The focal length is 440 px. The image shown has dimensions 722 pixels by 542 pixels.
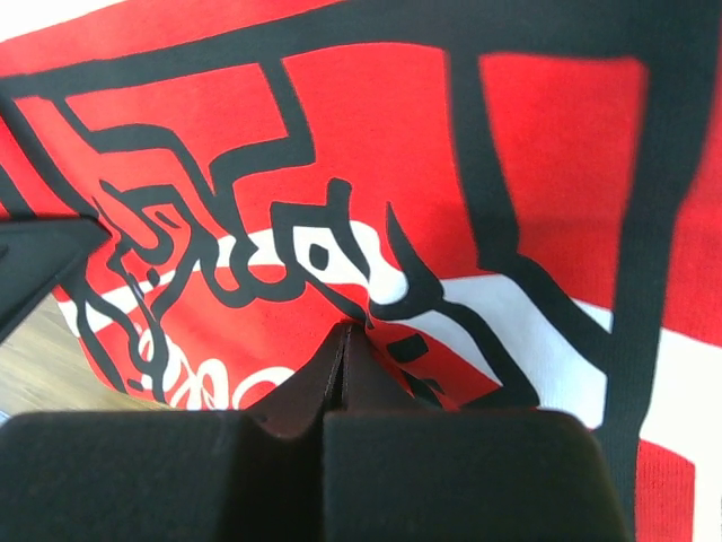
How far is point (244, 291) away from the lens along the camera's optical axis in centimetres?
15.8

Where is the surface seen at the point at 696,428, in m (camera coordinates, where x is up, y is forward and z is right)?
(-0.036, 0.101, 0.077)

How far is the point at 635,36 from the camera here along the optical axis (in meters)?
0.074

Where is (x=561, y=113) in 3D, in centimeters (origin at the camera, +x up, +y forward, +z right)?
(3.0, 8.4, 3.8)

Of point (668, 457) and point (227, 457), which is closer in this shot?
point (227, 457)

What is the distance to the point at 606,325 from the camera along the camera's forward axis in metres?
0.099

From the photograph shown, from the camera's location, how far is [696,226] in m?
0.083

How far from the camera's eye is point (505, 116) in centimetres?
8.9

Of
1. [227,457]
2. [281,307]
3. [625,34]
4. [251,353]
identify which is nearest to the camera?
[227,457]

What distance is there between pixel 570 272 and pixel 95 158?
15.8 cm

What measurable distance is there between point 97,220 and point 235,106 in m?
0.101

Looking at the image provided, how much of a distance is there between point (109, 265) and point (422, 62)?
162 mm

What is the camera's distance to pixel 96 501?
3.0 centimetres

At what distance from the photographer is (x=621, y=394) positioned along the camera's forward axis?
4.15 inches

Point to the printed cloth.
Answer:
[322,325]

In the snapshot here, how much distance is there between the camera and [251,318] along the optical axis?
6.43 inches

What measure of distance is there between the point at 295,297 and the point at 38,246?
11.6 cm

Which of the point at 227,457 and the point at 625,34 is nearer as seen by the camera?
the point at 227,457
